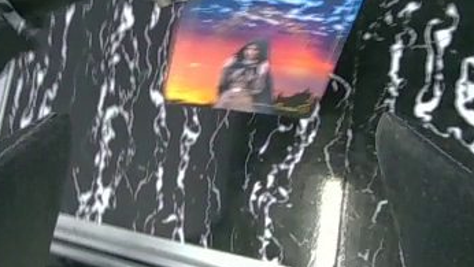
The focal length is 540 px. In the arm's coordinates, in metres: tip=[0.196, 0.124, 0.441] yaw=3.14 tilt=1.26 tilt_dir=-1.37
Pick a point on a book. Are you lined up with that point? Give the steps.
Book: pixel (258, 41)
Where the gripper would land if lowered straight down: (469, 205)
Gap right in the image ≈ -0.130 m
Gap up in the image ≈ 0.137 m
Image right, in the arm's axes = (cos(yaw), sin(yaw)) = (cos(3.14), sin(3.14)) = (-1.000, 0.002)
Image up, in the arm's axes = (-sin(yaw), cos(yaw)) = (-0.002, -1.000)
Move = gap right × image right + gap up × image up = -0.130 × (-1.000, 0.002) + 0.137 × (-0.002, -1.000) = (0.130, -0.137) m
Goal = tip + move = (0.196, 0.124) + (0.130, -0.137) = (0.326, -0.013) m
Length of the move = √(0.130² + (-0.137)²) = 0.189 m
Lined up (within 0.02 m)? 0.189 ≥ 0.02, so no
